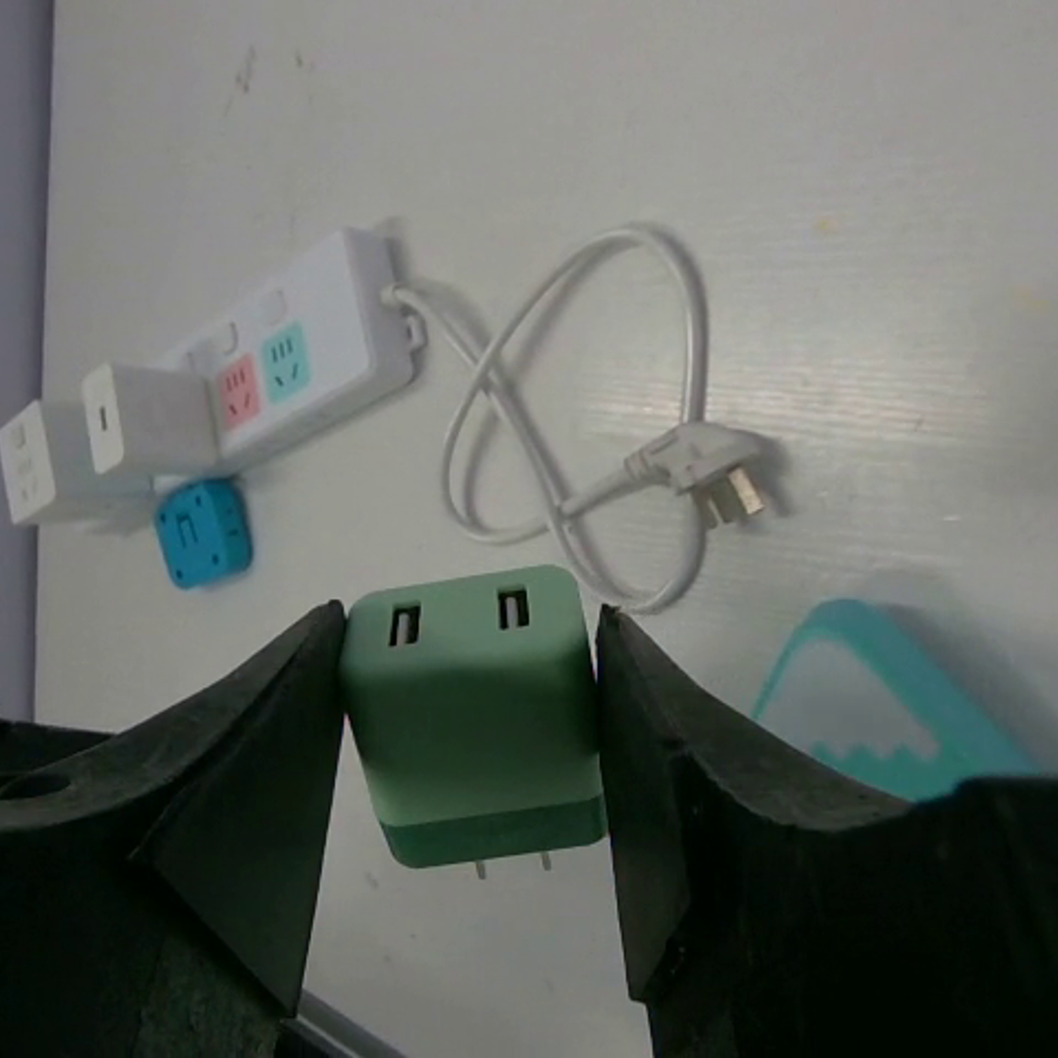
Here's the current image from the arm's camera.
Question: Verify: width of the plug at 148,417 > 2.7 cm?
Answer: yes

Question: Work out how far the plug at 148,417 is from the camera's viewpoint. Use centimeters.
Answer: 44.7 cm

